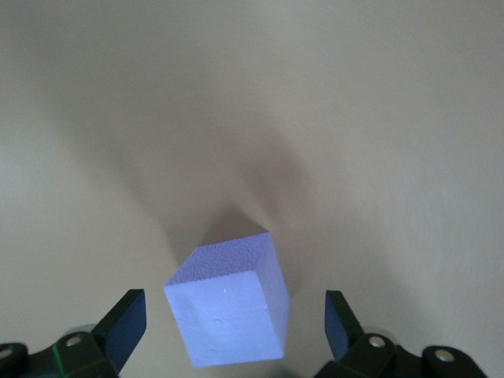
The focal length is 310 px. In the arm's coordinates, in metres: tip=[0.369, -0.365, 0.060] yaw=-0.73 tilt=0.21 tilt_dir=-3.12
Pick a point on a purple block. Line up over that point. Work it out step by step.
Purple block: at (228, 295)
Spot straight below the gripper: (238, 298)
Offset right in the image ≈ -0.006 m
Offset up in the image ≈ 0.002 m
Image right, in the arm's axes = (cos(yaw), sin(yaw)) = (cos(-0.73), sin(-0.73)) = (0.745, -0.667)
Image up, in the arm's axes = (-sin(yaw), cos(yaw)) = (0.667, 0.745)
Move = offset right × image right + offset up × image up = -0.006 × (0.745, -0.667) + 0.002 × (0.667, 0.745) = (-0.003, 0.005) m
New position = tip + move = (0.369, -0.365) + (-0.003, 0.005) = (0.366, -0.360) m
Distance to move = √((-0.003)² + 0.005²) = 0.006 m
Lined up before the move (within 0.02 m)? 0.006 < 0.02, so yes
